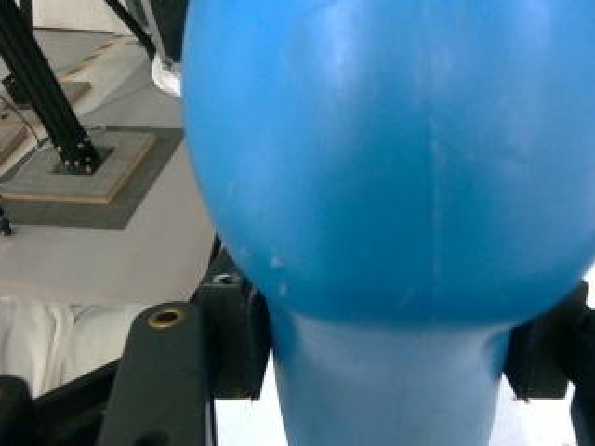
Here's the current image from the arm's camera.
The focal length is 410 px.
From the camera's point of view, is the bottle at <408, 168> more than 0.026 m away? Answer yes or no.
yes
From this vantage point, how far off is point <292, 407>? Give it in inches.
Somewhere near 3.3 in.
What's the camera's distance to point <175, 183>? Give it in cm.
Estimated at 149.7 cm.
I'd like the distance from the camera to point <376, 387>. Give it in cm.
It's about 6.6 cm away.
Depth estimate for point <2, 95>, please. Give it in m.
I'd estimate 1.991 m.
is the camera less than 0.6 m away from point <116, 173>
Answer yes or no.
no
